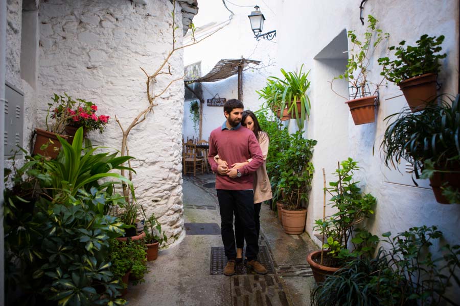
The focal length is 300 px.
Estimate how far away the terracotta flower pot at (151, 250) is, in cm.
334.2
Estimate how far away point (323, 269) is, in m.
2.559
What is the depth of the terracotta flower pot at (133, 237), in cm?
303.5
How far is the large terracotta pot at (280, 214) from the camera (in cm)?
468.0
